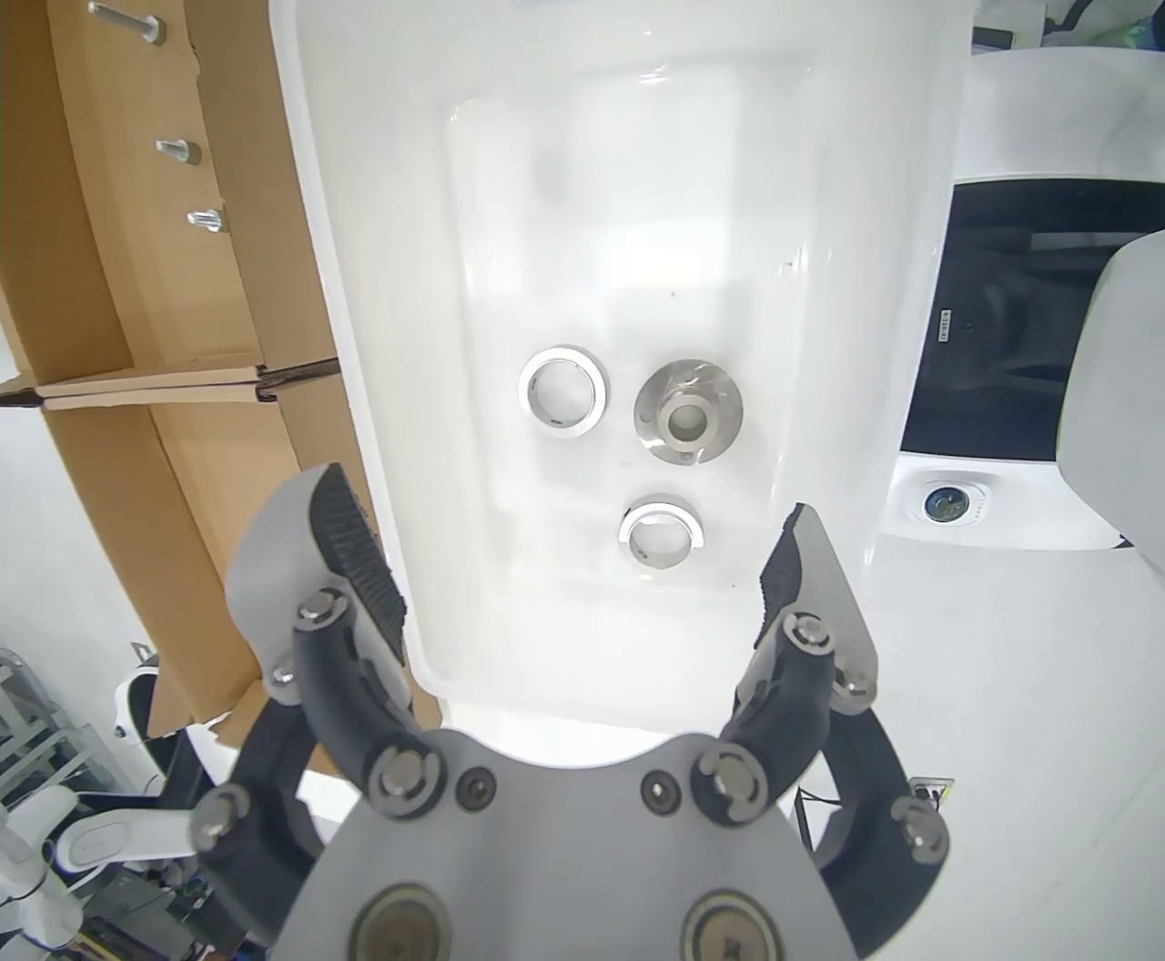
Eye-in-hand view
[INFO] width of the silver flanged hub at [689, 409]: 0.055 m
